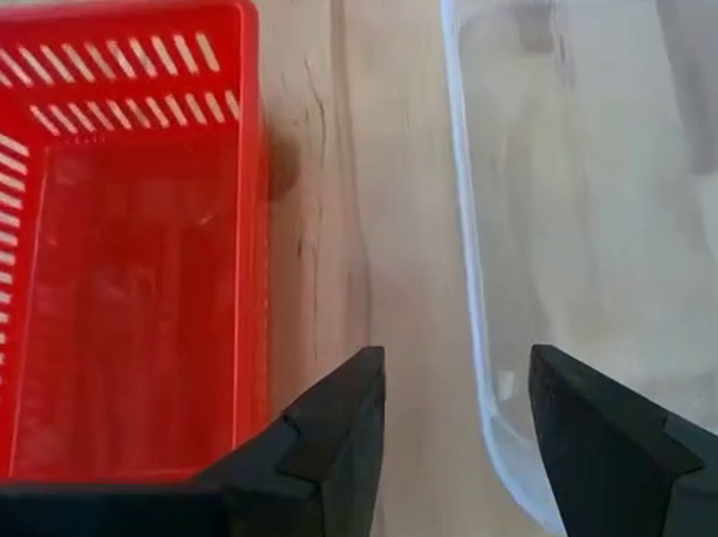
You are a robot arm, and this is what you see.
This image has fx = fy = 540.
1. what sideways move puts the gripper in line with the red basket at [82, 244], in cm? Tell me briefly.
About 13.5cm left, I think.
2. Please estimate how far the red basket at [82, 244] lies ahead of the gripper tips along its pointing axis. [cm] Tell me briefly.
Close to 9.5cm.
